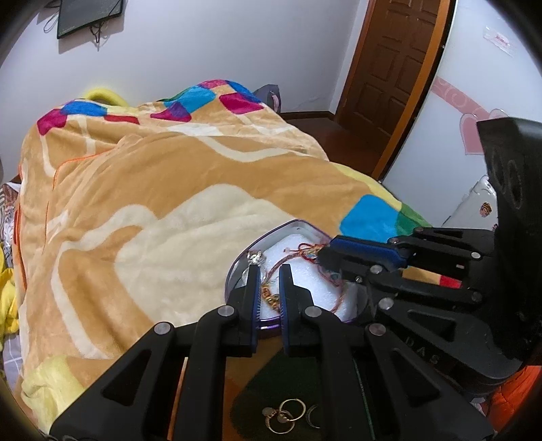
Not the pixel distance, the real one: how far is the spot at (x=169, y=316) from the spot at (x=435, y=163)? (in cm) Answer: 122.8 centimeters
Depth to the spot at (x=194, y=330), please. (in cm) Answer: 7.0 centimeters
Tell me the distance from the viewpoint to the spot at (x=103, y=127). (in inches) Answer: 12.2 inches
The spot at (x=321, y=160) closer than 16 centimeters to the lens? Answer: no
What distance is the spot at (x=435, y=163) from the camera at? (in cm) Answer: 82.4 centimeters
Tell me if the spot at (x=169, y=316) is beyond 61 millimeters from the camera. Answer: yes
